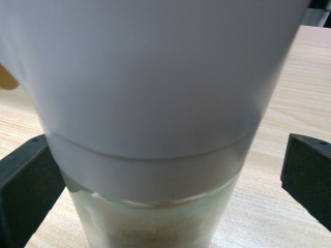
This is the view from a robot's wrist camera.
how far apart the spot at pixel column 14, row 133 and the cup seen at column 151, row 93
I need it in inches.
10.0 in.
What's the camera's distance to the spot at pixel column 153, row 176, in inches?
2.7 in.
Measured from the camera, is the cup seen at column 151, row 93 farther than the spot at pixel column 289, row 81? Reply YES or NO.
NO.
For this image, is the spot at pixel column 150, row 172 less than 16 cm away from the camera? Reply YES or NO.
YES.
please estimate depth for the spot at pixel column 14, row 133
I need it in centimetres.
23.9 cm.
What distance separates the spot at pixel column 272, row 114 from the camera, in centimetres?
27.6 cm.
